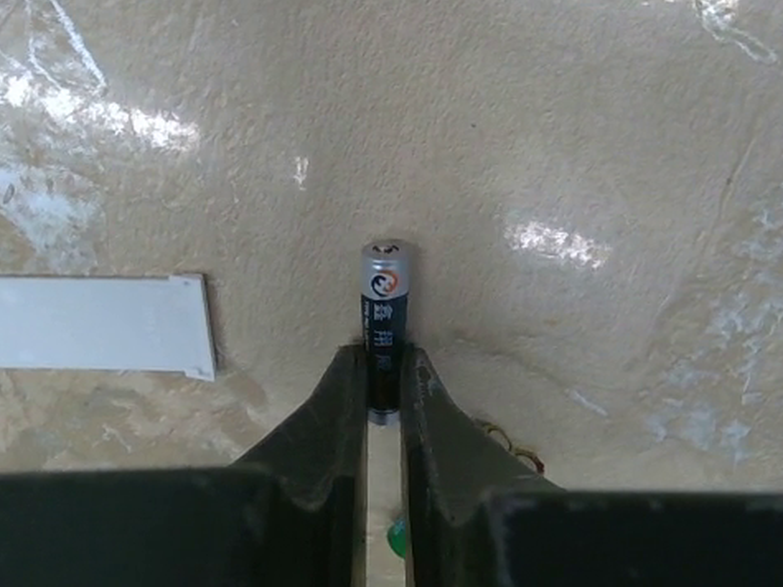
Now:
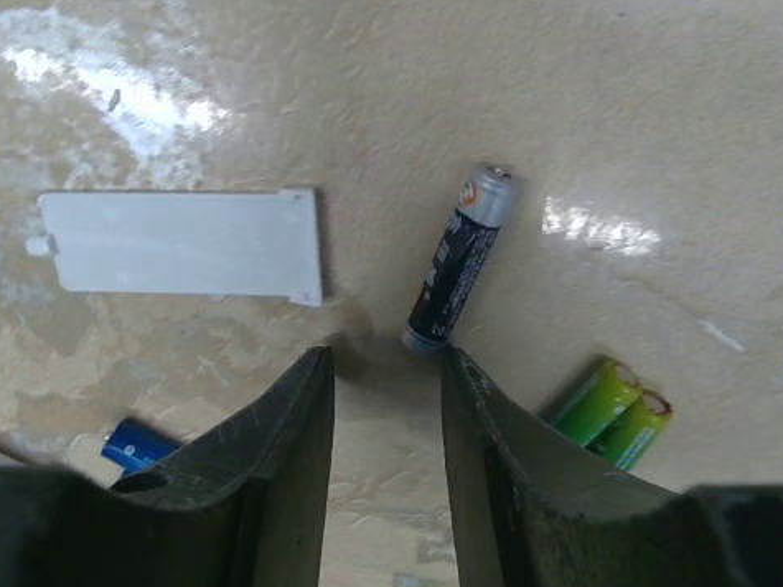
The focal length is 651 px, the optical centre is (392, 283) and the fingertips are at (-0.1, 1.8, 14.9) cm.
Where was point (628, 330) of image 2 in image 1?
[502, 398]
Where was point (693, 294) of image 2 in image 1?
[557, 366]
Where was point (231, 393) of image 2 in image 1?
[136, 458]
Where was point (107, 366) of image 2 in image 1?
[14, 435]
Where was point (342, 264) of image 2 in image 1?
[233, 342]
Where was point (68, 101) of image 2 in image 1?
out of view
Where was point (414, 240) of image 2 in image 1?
[299, 320]
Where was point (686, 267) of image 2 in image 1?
[549, 343]
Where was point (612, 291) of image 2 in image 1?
[484, 363]
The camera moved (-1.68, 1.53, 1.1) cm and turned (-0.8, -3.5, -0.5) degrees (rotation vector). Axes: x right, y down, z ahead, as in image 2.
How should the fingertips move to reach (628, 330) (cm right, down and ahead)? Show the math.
Match in image 1: (502, 398)
Lens distortion: small
Corrected for the turn = (502, 398) rotated by (0.8, 3.5, 0.5) degrees = (542, 391)
Disparity in x = 542 - 628 = -86 px
Pixels from centre = 542 - 392 = 150 px
Depth = (focal length * move right - pixels from centre * move ahead) / disparity = (651 * (-1.68) - 150 * 1.1) / (-86) = (-1093.68 - 165) / (-86) = -1258.68 / (-86) = 14.6 cm
Right of the camera = (x - centre x) * depth / focal length = (628 - 392) * 14.6 / 651 = 5.3 cm
Down from the camera = (y - centre y) * depth / focal length = (330 - 283) * 14.6 / 651 = 1.1 cm
From the fingertips = (right, down, depth) - fingertips = (5.3, 1.1, 14.6) - (-0.1, 1.8, 14.9) = (5.4, -0.7, -0.3) cm
Is that point where the fingertips would close? no
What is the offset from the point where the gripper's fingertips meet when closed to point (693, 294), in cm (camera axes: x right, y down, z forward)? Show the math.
Match in image 1: (557, 366)
Lens distortion: small
Corrected for the turn = (557, 366) rotated by (0.8, 3.5, 0.5) degrees = (599, 360)
Disparity in x = 599 - 693 = -94 px
Pixels from centre = 599 - 392 = 207 px
Depth = (focal length * move right - pixels from centre * move ahead) / disparity = (651 * (-1.68) - 207 * 1.1) / (-94) = (-1093.68 - 227.7) / (-94) = -1321.38 / (-94) = 14.1 cm
Right of the camera = (x - centre x) * depth / focal length = (693 - 392) * 14.1 / 651 = 6.5 cm
Down from the camera = (y - centre y) * depth / focal length = (294 - 283) * 14.1 / 651 = 0.2 cm
From the fingertips = (right, down, depth) - fingertips = (6.5, 0.2, 14.1) - (-0.1, 1.8, 14.9) = (6.6, -1.6, -0.8) cm
Is that point where the fingertips would close? no
